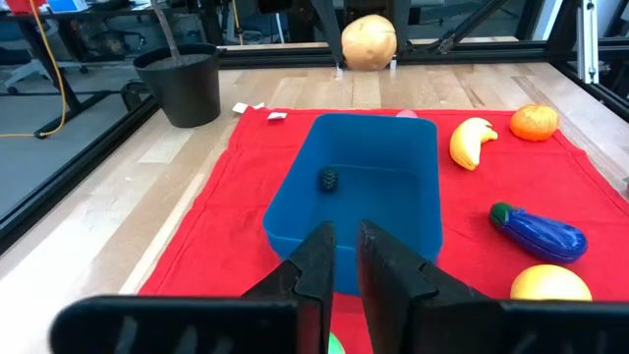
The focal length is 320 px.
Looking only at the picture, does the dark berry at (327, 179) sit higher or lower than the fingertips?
Higher.
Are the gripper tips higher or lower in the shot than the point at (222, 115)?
Lower.
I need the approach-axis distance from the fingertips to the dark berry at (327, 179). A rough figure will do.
Approx. 9 inches.
